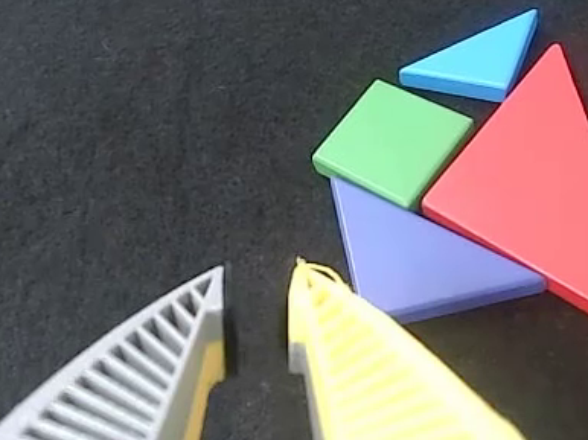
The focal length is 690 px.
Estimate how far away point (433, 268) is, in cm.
18.2
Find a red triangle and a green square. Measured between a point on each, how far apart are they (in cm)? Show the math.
Red triangle: at (527, 189), depth ≈ 18.8 cm
Green square: at (395, 140), depth ≈ 20.5 cm
Offset in the image plane ≈ 3.5 cm
Depth offset = 20.5 - 18.8 = 1.7 cm
Distance = √(offset in the image plane² + depth offset²) = √(3.5² + 1.7²) = 3.9 cm
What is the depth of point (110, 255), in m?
0.225
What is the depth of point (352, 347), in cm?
11.1
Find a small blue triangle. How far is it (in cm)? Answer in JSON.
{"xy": [480, 67], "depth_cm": 21.5}
